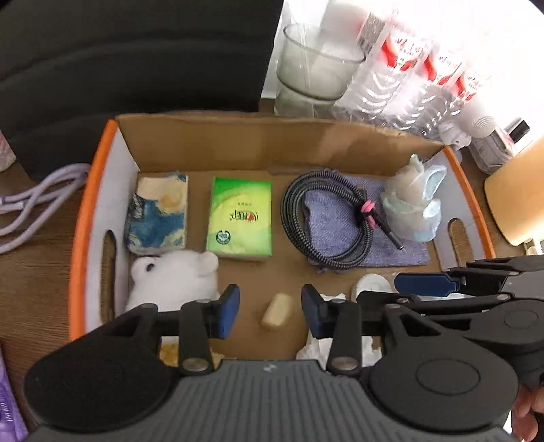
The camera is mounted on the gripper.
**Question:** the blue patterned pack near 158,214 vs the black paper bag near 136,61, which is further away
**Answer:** the blue patterned pack

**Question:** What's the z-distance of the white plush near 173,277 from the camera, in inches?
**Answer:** about 5.5 in

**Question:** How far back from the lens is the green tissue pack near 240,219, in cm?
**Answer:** about 19.0 cm

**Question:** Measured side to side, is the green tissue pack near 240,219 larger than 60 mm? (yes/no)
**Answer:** no

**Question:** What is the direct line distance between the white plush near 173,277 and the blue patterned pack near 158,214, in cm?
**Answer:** about 6.3 cm

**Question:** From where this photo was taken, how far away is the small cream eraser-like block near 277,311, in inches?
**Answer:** about 6.8 in

